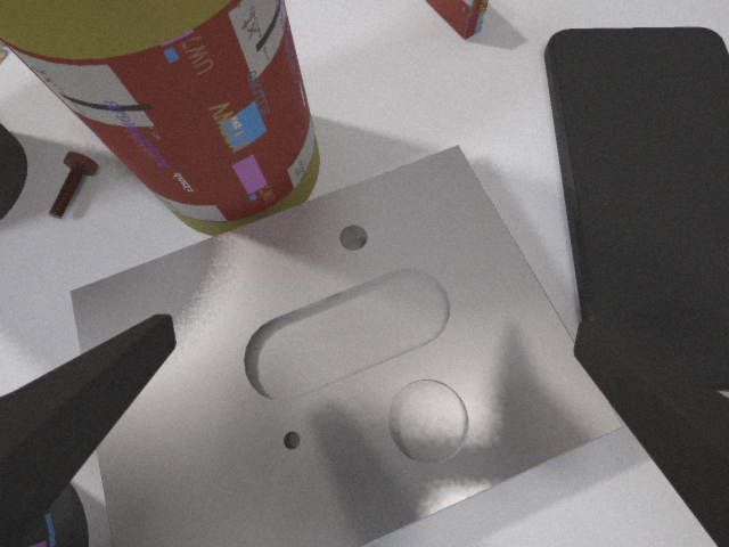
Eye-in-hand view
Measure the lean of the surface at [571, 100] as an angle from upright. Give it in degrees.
90

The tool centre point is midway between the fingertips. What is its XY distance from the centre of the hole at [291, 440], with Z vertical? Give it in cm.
4

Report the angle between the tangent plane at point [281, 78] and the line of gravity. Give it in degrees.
0

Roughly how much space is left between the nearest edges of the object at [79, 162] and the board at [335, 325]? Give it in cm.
4

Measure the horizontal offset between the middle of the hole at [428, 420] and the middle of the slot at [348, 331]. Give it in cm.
4

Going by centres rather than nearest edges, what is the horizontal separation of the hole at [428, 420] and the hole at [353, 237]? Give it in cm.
7

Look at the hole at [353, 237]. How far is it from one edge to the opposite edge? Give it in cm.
1

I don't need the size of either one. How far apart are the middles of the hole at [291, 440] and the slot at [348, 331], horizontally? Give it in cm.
4

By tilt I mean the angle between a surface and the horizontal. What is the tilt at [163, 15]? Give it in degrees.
90

